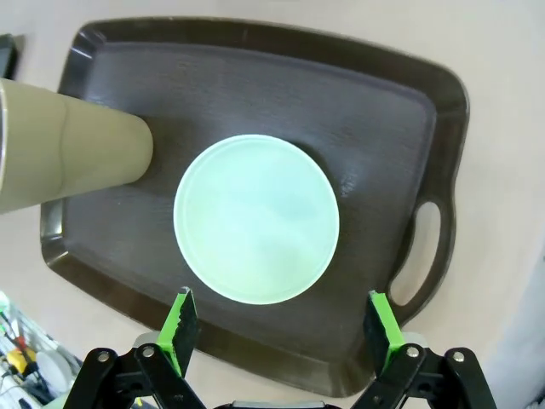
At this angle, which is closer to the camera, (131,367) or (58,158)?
(131,367)

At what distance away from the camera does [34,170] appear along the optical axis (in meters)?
0.14

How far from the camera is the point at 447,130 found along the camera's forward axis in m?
0.20

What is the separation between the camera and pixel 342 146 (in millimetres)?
233

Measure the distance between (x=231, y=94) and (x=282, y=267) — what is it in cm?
14.8

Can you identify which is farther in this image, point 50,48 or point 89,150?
point 50,48

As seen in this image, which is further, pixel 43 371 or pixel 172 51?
pixel 43 371

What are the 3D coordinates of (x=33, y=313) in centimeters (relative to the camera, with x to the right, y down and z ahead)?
(-38.6, 16.5, 37.0)

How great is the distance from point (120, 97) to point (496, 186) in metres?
0.36

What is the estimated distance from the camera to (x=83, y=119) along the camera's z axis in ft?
0.58

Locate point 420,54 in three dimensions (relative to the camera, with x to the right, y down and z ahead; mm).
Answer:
(120, -127, 210)

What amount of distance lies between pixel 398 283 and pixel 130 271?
0.26 metres

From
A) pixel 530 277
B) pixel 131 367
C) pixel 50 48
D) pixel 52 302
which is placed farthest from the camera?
pixel 52 302

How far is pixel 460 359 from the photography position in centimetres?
8.2

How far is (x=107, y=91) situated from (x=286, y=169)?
0.21m

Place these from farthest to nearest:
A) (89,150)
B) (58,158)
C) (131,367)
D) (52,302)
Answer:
(52,302) > (89,150) > (58,158) > (131,367)

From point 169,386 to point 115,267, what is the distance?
0.866ft

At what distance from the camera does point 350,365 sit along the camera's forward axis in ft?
0.84

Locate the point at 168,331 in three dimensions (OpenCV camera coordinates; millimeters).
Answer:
(-40, 45, 106)

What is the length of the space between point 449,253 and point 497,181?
86 mm

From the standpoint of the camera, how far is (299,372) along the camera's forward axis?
0.26m

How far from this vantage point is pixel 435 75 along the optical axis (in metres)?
0.19

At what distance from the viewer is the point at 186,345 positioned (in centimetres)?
11.3
